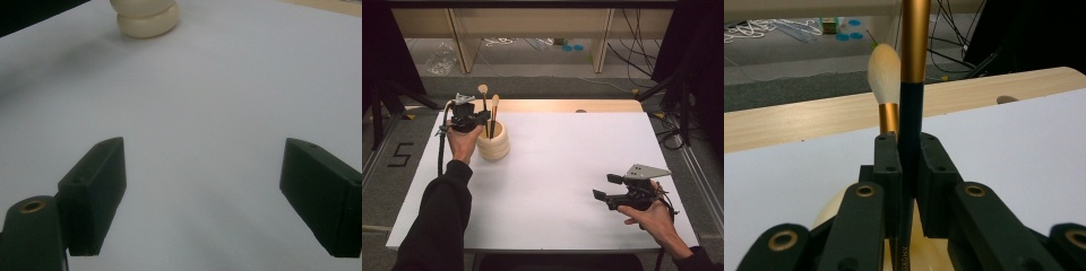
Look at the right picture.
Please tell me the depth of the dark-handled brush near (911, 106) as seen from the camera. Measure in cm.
about 8.8cm
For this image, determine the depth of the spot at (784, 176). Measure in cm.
about 25.3cm
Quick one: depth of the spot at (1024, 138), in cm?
about 36.0cm
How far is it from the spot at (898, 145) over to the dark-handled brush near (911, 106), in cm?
about 1.7cm
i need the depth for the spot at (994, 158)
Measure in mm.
about 323mm
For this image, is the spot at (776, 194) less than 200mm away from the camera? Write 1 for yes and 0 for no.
0
